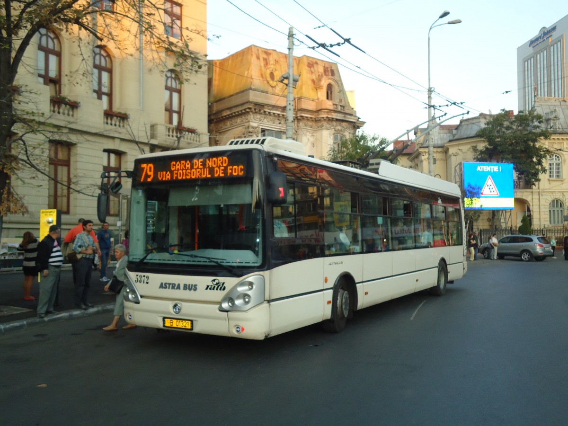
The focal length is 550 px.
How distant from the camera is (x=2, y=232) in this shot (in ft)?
69.3

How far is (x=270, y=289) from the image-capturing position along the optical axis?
703cm

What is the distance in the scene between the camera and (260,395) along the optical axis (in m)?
5.59

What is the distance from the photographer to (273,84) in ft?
134

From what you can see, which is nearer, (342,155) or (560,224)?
(342,155)

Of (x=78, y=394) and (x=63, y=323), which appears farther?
(x=63, y=323)

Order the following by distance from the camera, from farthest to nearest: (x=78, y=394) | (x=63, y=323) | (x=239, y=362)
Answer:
(x=63, y=323) > (x=239, y=362) > (x=78, y=394)

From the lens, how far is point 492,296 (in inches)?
562

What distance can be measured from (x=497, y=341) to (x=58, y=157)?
20285 millimetres

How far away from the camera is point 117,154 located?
26000mm

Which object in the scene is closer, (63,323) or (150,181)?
(150,181)

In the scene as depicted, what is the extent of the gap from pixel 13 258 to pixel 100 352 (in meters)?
14.1

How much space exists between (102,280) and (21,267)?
565cm

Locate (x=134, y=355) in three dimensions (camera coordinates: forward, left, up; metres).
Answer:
(7.44, 2.04, -1.94)

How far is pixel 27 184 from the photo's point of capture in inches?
817

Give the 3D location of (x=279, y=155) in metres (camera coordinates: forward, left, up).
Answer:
(7.57, 0.07, 0.79)

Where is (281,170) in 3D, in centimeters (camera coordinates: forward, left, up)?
(759, 3, 60)

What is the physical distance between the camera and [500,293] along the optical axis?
49.3 feet

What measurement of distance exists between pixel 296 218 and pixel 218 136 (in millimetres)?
34693

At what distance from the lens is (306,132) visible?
4294cm

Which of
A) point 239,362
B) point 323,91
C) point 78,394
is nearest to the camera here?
point 78,394

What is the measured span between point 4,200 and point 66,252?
302 cm

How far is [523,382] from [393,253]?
201 inches
